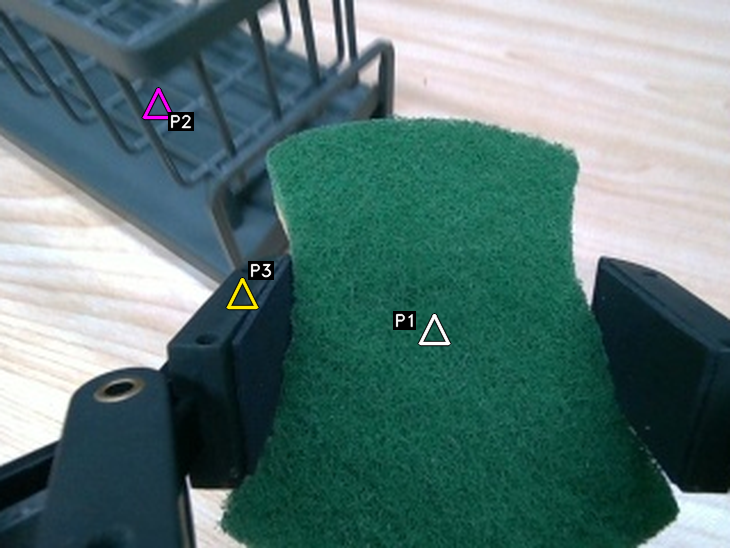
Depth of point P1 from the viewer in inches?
about 3.3 inches
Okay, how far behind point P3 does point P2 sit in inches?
about 5.1 inches
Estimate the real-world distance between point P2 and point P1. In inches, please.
about 6.9 inches
